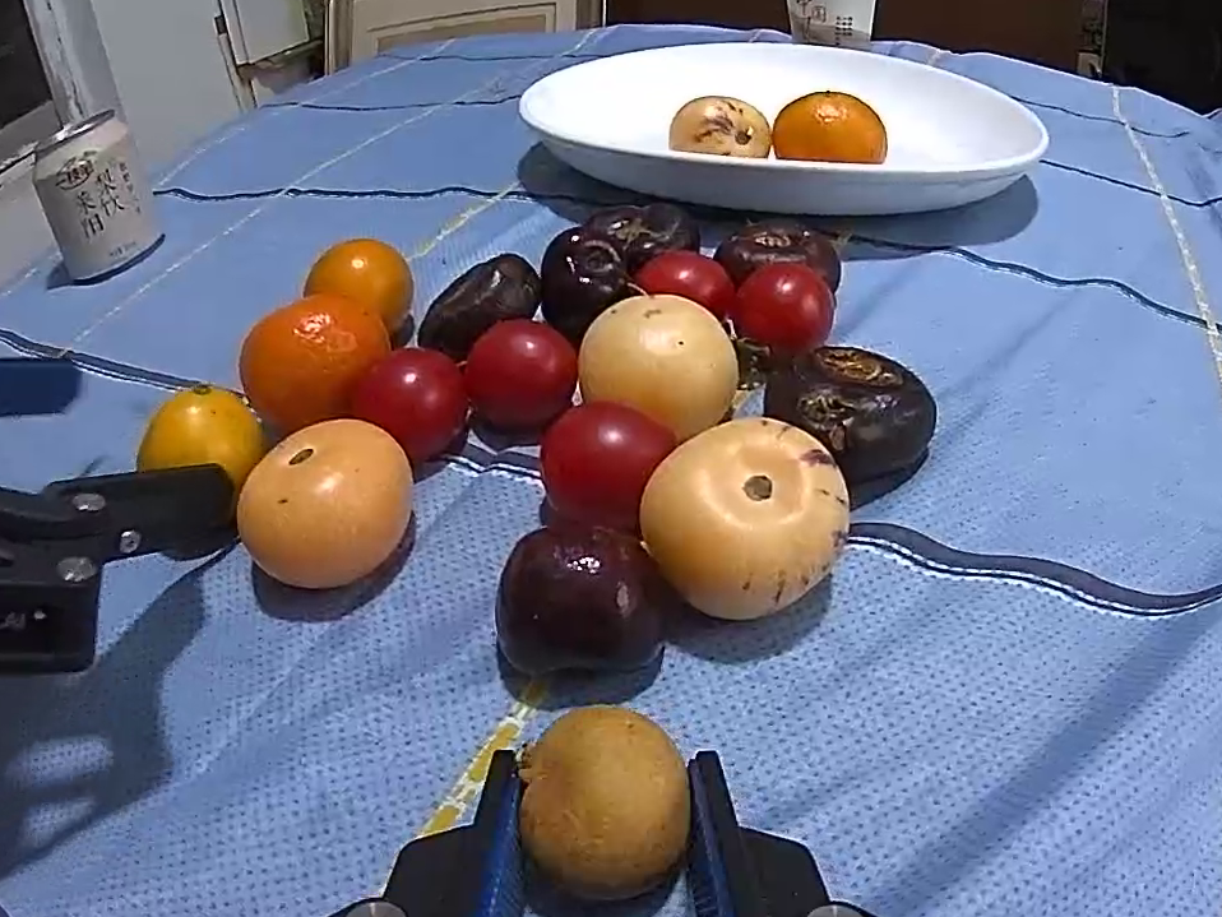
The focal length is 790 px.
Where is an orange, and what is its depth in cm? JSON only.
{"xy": [827, 125], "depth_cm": 26.1}
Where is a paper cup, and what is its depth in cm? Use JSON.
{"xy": [833, 4], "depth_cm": 41.6}
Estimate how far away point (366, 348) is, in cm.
19.9
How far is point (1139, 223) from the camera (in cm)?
28.6
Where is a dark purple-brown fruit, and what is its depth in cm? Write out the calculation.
Pixel: (578, 591)
Opposite edges: (498, 600), (665, 600)
Size in the image = 665 − 498 = 167 px
True size ≈ 3.1 cm
Distance from the camera = focal length × true size ÷ size in the image = 790 × 3.1 ÷ 167 = 14.7 cm
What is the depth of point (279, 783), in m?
0.140
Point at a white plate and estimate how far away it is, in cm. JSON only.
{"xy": [961, 142], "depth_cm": 32.4}
